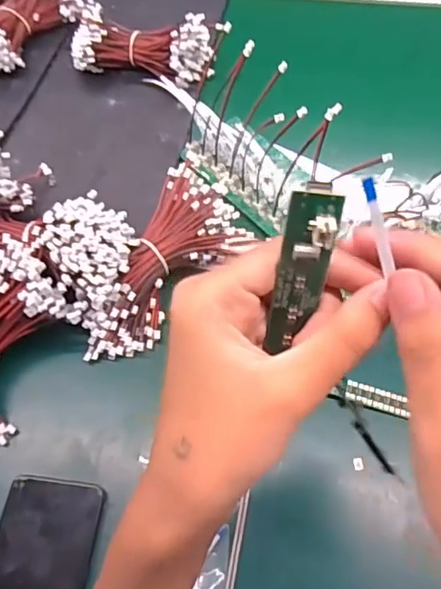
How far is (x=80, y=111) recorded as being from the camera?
1.958 ft

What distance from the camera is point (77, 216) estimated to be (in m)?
0.431

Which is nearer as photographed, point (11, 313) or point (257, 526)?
point (11, 313)

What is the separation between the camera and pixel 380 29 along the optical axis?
28.47 inches

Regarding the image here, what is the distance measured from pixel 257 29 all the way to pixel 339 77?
0.138m

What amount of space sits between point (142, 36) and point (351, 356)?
1.826 ft

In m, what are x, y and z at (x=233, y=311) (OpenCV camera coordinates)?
(0.005, 0.006, 0.181)

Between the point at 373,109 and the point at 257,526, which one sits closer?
the point at 257,526

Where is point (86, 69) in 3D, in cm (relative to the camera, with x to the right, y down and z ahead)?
(-15.9, -26.7, 62.0)

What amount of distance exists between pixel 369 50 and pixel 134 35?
342 millimetres

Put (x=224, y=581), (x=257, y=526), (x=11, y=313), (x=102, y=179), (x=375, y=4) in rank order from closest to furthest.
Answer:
(x=224, y=581)
(x=11, y=313)
(x=257, y=526)
(x=102, y=179)
(x=375, y=4)

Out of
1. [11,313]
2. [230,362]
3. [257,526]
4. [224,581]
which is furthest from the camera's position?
[257,526]

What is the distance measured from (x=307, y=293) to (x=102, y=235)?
28.1 cm

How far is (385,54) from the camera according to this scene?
2.408 feet

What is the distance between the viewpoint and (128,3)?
69.4 cm

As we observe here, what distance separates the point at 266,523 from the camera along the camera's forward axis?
1.596 feet

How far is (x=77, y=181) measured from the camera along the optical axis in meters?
0.541

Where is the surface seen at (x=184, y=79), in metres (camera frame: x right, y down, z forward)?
(-0.041, -0.245, 0.591)

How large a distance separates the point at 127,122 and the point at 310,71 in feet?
1.038

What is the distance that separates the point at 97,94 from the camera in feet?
2.008

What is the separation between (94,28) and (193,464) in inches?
22.46

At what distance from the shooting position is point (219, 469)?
0.176m

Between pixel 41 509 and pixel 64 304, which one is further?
pixel 64 304
